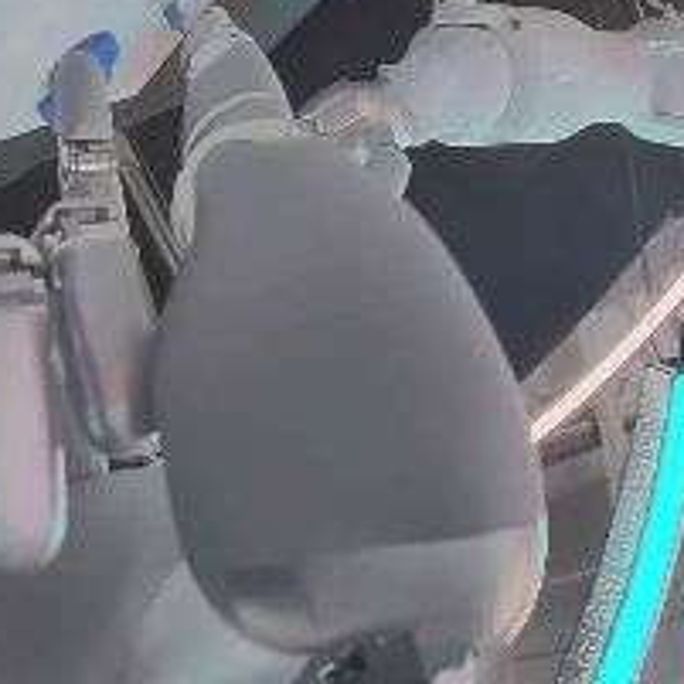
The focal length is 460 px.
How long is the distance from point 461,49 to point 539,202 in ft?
2.110

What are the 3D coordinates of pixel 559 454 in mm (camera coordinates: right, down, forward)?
(1489, 647, 3113)

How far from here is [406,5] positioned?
2.294ft

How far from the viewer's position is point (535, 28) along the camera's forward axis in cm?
41.6

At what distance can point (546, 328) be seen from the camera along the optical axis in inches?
42.26

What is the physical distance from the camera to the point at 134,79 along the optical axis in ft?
1.270

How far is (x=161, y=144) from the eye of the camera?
38.72 inches

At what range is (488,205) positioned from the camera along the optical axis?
0.987m

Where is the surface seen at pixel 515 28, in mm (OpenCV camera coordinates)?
(191, -234, 418)

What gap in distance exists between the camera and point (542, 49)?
16.37 inches

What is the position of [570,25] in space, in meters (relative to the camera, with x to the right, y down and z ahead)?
(0.258, -0.239, 0.423)

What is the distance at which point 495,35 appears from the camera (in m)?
0.417

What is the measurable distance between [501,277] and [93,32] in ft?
3.108

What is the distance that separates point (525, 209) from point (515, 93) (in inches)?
23.27

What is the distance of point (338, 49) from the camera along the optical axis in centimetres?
76.0
